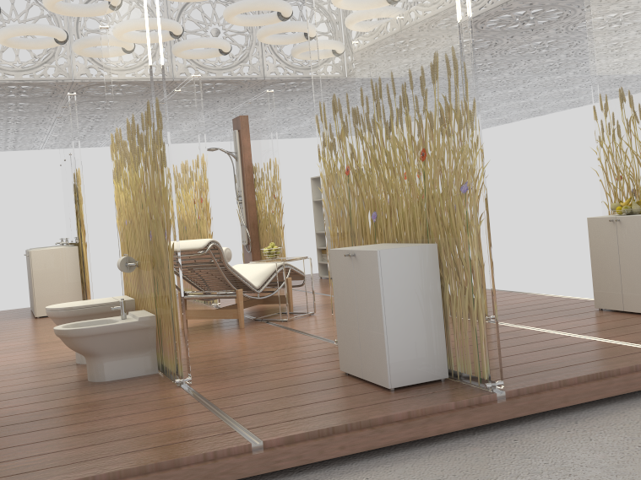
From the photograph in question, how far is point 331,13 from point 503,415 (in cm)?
276

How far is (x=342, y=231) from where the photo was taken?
16.6 feet

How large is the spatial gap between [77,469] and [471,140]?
7.71 ft

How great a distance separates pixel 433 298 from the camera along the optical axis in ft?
13.0

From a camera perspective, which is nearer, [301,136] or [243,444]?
[243,444]

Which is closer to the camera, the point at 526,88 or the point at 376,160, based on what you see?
the point at 376,160

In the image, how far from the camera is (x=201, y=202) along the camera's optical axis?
8.36 m

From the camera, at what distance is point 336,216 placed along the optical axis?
16.8 feet

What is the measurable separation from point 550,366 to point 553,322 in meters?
1.46

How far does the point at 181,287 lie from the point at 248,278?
2688 millimetres

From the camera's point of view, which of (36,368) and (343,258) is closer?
(343,258)

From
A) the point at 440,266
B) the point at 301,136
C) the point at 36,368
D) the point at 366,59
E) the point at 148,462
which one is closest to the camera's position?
the point at 148,462

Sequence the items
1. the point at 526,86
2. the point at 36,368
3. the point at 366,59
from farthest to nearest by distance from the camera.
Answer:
the point at 526,86 > the point at 36,368 > the point at 366,59

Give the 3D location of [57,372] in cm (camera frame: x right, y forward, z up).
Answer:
(-182, 516, -92)

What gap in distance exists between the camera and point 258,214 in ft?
34.2

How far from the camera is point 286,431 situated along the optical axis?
10.8 feet

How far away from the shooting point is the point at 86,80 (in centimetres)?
902

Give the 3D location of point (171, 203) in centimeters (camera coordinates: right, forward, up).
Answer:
(-89, 442, 22)

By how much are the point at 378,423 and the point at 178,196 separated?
6.43m

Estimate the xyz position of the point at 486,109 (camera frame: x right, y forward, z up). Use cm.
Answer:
(344, 1552, 271)

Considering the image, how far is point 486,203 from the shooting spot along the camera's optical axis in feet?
12.1

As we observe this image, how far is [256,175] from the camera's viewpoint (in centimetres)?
1037

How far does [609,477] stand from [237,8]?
5.77 metres
